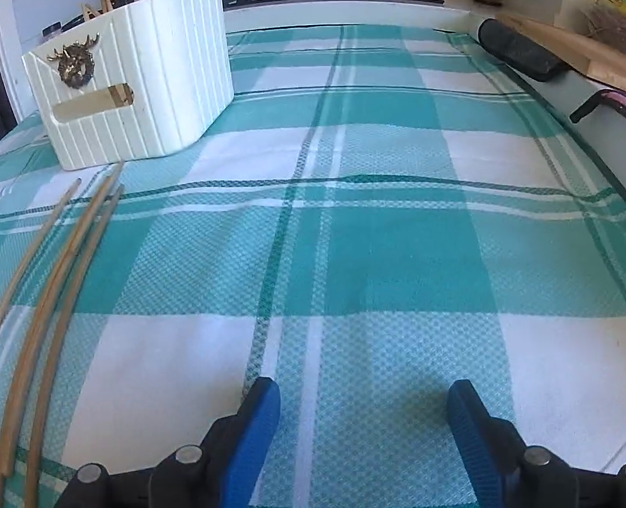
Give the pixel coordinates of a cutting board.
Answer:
[601,50]

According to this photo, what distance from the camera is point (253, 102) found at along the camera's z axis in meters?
0.31

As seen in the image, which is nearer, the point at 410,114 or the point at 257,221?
the point at 257,221

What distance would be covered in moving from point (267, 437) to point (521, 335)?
0.341 ft

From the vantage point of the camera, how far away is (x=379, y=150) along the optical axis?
227 millimetres

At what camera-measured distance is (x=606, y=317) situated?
0.398 feet

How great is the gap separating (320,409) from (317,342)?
0.089 ft

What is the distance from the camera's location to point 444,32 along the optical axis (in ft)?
1.69

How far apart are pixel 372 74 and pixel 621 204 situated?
0.901ft

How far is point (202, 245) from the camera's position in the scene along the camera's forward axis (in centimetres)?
17.8

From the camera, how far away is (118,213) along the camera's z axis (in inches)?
8.16

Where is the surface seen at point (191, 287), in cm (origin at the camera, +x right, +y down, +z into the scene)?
(-5.6, 1.4, 15.8)

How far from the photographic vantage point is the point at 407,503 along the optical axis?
0.09 m

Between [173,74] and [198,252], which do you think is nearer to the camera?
[198,252]

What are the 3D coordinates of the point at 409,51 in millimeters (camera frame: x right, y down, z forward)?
(121, -283, 424)

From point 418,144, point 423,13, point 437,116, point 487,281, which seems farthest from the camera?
point 423,13

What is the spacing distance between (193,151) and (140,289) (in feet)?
0.42

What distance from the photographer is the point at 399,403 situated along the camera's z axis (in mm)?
112
